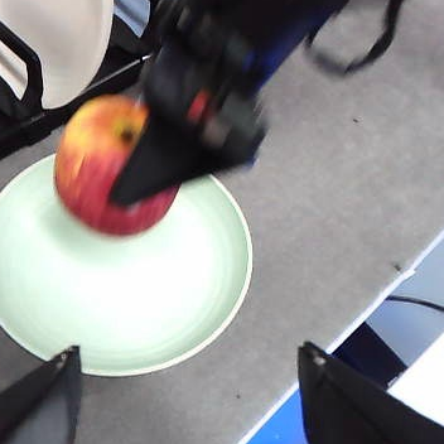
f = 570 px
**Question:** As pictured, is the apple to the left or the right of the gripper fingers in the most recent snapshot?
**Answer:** Left.

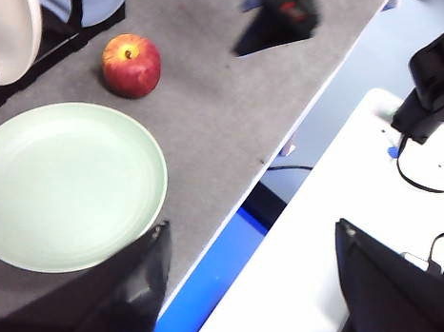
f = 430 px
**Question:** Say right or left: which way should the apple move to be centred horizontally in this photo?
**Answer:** Right.

